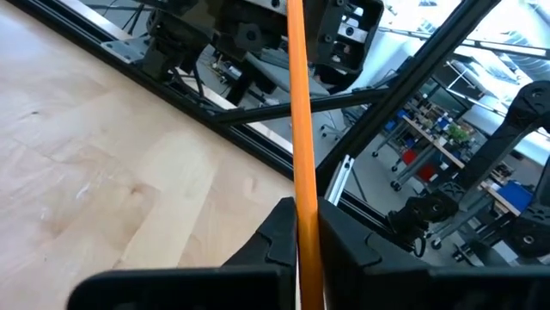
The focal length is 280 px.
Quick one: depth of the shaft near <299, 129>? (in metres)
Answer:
0.101 m
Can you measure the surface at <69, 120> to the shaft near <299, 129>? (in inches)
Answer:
12.7 in
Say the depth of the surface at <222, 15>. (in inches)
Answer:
8.2 in
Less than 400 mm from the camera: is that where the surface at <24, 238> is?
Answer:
yes
